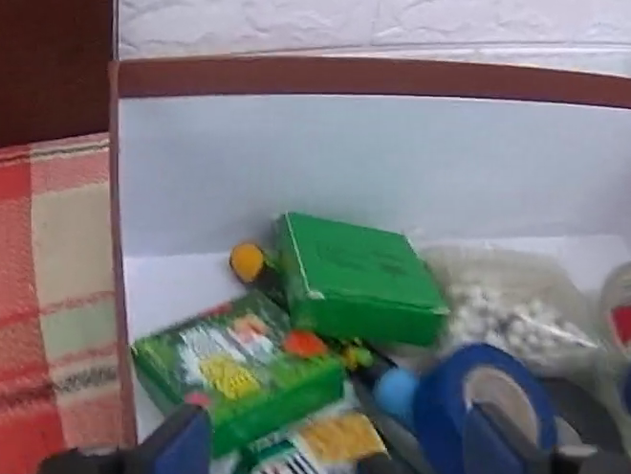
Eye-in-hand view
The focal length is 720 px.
Someone wants to drag the green packet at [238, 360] to the green block at [360, 282]. Do they drag it right or left in the picture? right
Tell me whether the green block at [360, 282] needs to go down or up in the image to reach the green packet. down
The gripper's maximum opening is 10 centimetres. Is the green packet narrow enough to go between the fingers? Yes
